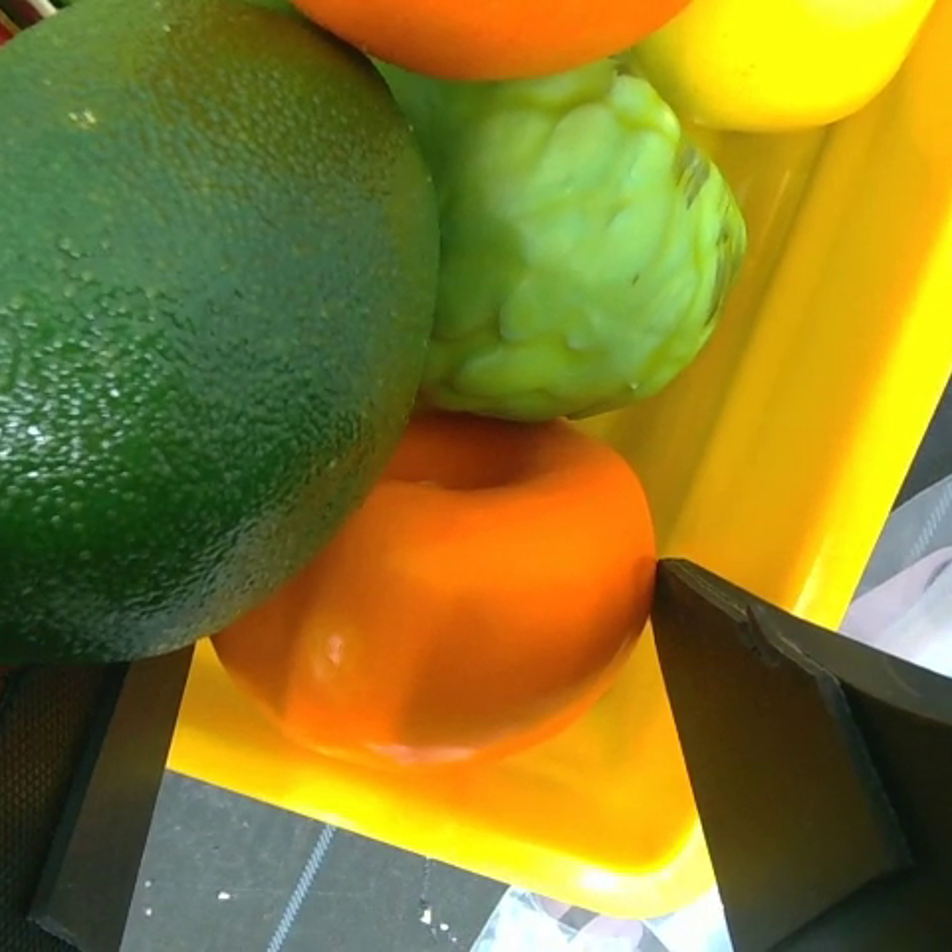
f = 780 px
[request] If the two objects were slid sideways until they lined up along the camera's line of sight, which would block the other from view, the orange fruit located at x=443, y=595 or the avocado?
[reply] The avocado.
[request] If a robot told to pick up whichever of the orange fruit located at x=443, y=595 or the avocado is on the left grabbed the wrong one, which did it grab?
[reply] The orange fruit.
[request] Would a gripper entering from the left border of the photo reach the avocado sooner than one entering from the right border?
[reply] Yes.
